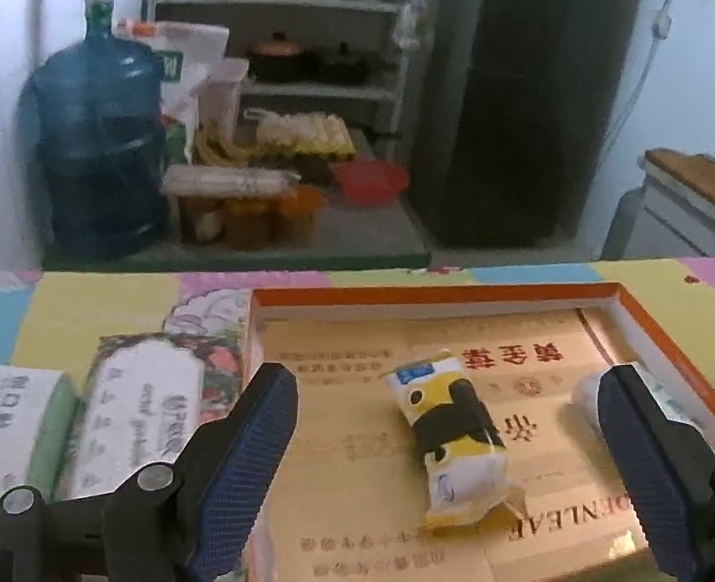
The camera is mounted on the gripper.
[request] How far does pixel <417, 177> lie from the point of view of this shot? In cm, please. Just the number.
[reply] 223.7
[request] In this picture, how far from the camera is pixel <241, 346>? In cm, please. Just the number.
[reply] 29.7
[request] Which is farther away in this picture, pixel <514, 304> or pixel <444, 79>?
[reply] pixel <444, 79>
[request] 7 cm: is pixel <626, 462> farther than that from the camera? (yes/no)
[reply] Yes.
[request] How far does pixel <241, 346> sit from pixel <626, 462>? In cm, please. Just the number.
[reply] 23.9
[request] How far away from the viewer does pixel <659, 39> sit? In cm, please. Just the number.
[reply] 161.2
[request] Quick sanity check: pixel <149, 177> more than 70 cm out from the camera? (yes/no)
[reply] Yes.
[request] Straight-line distance, pixel <417, 177> to pixel <659, 39>? In cm, please. Just the number.
[reply] 120.5
